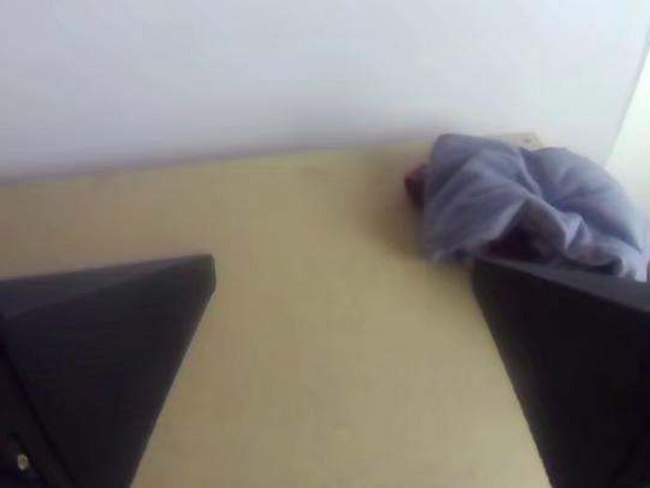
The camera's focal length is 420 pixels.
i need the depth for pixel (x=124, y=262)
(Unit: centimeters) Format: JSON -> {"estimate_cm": 44}
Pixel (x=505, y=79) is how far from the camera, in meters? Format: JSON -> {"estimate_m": 0.58}
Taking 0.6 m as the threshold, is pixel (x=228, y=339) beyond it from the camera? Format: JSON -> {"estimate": false}
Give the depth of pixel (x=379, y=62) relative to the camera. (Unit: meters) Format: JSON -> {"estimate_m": 0.55}
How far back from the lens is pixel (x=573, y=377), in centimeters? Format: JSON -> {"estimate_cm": 6}
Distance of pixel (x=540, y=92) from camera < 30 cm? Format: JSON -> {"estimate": false}
